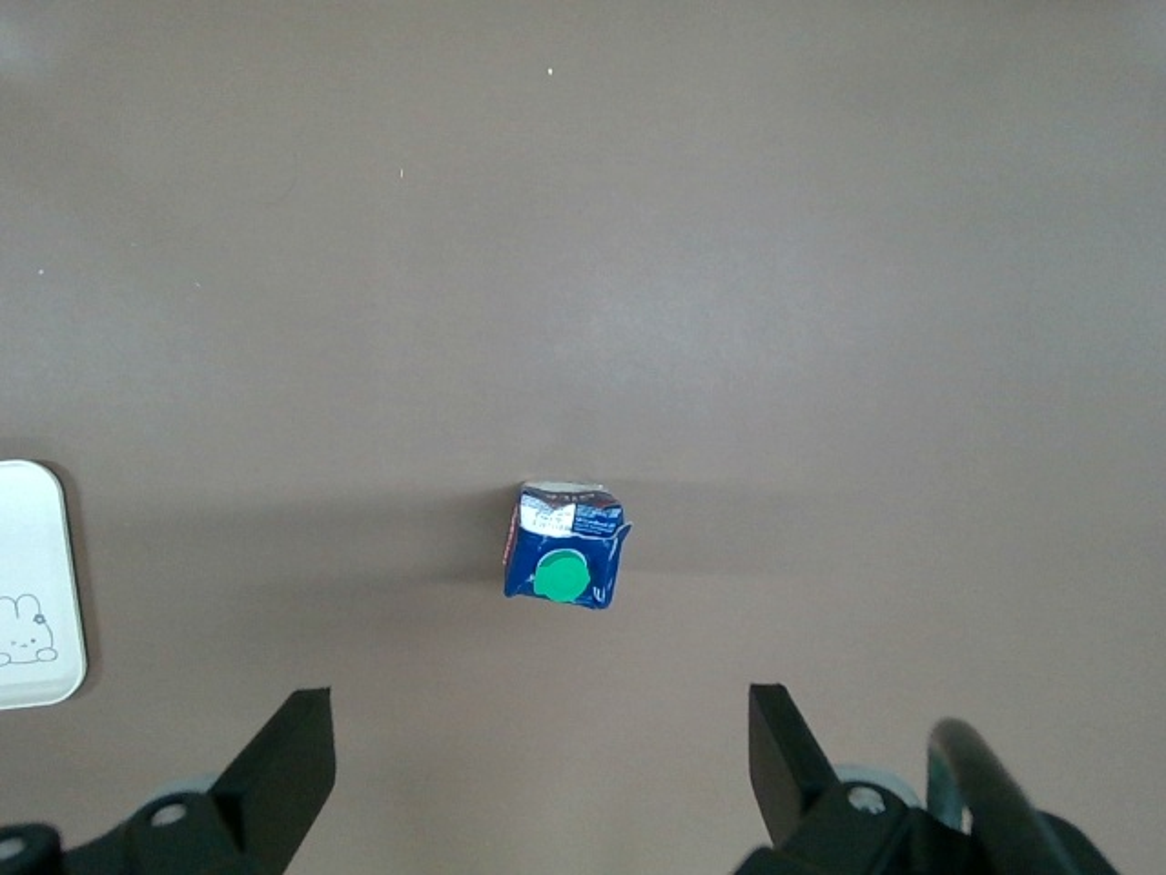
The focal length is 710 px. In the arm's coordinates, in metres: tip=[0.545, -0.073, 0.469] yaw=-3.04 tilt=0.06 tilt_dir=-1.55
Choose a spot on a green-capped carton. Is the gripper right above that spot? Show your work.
Green-capped carton: at (565, 545)
Where the gripper would land: (563, 514)
Gap right in the picture ≈ 0.001 m
Gap up in the picture ≈ -0.019 m
Picture right, in the arm's axes = (cos(yaw), sin(yaw)) = (cos(-3.04), sin(-3.04)) = (-0.995, -0.101)
Picture up, in the arm's axes = (-sin(yaw), cos(yaw)) = (0.101, -0.995)
Move = gap right * picture right + gap up * picture up = 0.001 * (-0.995, -0.101) + (-0.019) * (0.101, -0.995) = (-0.003, 0.019) m
New position = tip + move = (0.545, -0.073) + (-0.003, 0.019) = (0.542, -0.054) m
Length of the move = sqrt((-0.003)^2 + 0.019^2) = 0.019 m
Lined up (within 0.02 m)? 0.019 < 0.02, so yes
